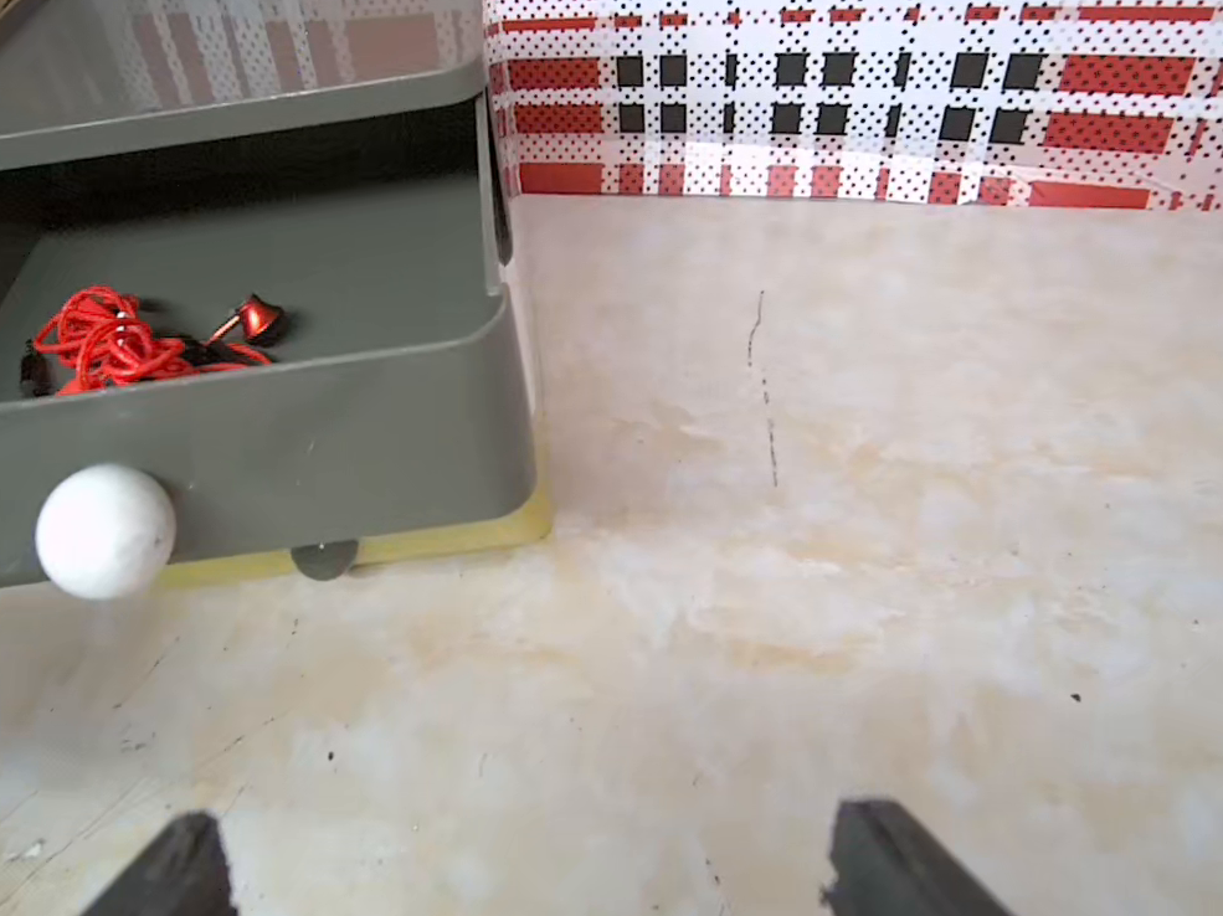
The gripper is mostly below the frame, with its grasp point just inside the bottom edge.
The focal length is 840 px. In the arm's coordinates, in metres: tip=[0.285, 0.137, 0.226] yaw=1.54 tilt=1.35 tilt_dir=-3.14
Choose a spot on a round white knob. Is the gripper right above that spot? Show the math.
Round white knob: pixel (103, 530)
Where the gripper would land: below the picture
Offset right in the picture ≈ -0.100 m
Offset up in the picture ≈ 0.082 m
Picture right, in the arm's axes = (cos(yaw), sin(yaw)) = (cos(1.54), sin(1.54)) = (0.031, 1.000)
Picture up, in the arm's axes = (-sin(yaw), cos(yaw)) = (-1.000, 0.031)
Move = offset right × picture right + offset up × picture up = -0.100 × (0.031, 1.000) + 0.082 × (-1.000, 0.031) = (-0.085, -0.097) m
Goal = tip + move = (0.285, 0.137) + (-0.085, -0.097) = (0.200, 0.040) m
Length of the move = √((-0.085)² + (-0.097)²) = 0.129 m
Lined up (within 0.02 m)? 0.129 ≥ 0.02, so no
